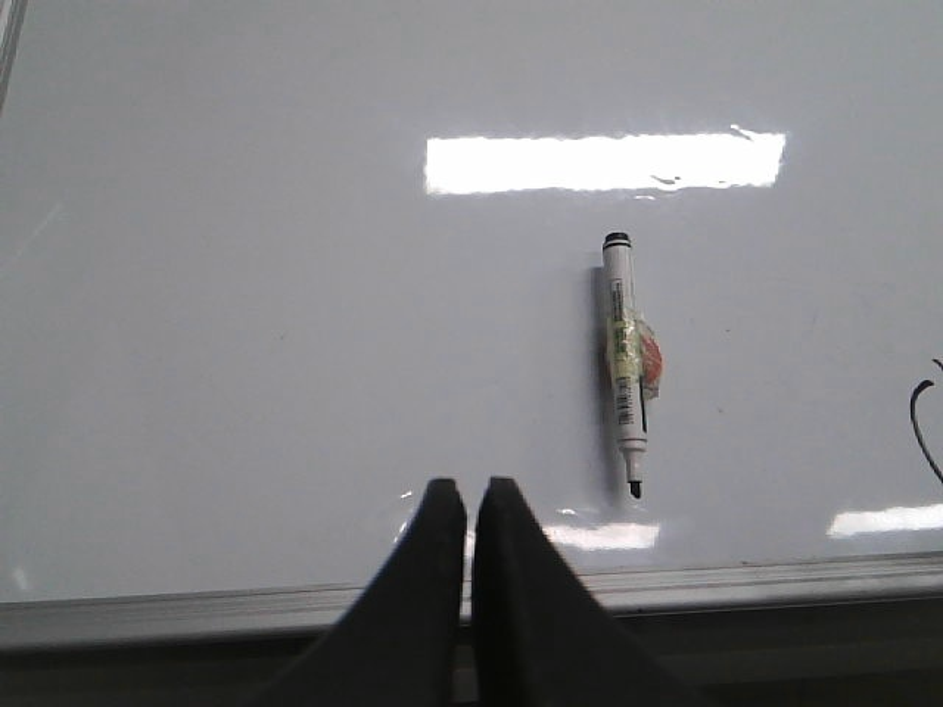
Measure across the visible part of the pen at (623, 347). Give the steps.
Actual size ≈ 13.7 cm
Opposite edges: (617, 233), (633, 496)
Size in pixels = √((633 − 617)² + (496 − 233)²) = 263 px
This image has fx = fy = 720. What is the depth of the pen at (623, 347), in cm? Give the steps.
Distance from the camera = focal length × actual size ÷ size in pixels = 720 × 13.7 ÷ 263 = 37.5 cm
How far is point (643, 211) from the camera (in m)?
0.421
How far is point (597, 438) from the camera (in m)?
0.368
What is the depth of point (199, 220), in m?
0.388
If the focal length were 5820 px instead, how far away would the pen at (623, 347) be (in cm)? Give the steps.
Distance from the camera = focal length × actual size ÷ size in pixels = 5820 × 13.7 ÷ 263 = 303.2 cm
